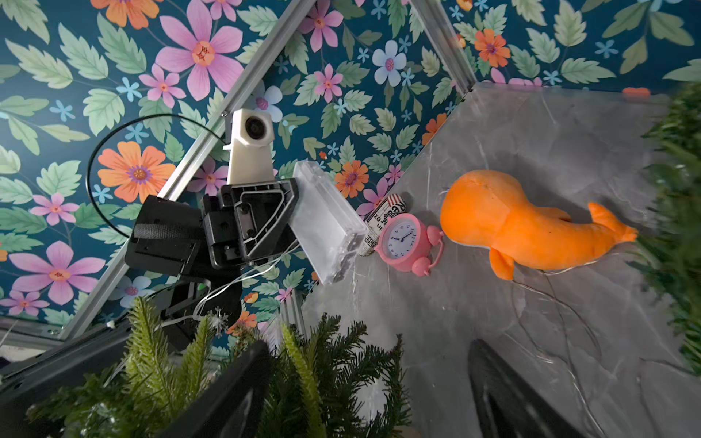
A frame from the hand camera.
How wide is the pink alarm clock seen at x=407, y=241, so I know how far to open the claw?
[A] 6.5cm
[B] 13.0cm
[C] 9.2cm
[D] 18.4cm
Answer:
[B]
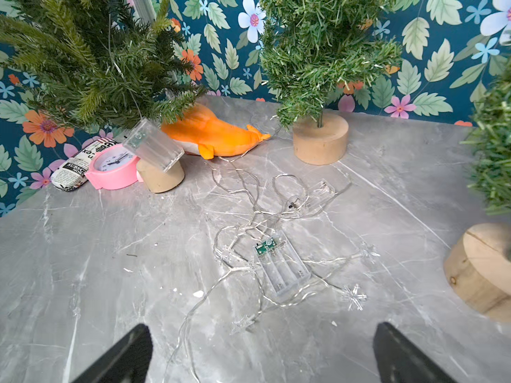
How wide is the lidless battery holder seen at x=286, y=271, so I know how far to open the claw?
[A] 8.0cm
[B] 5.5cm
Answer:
[B]
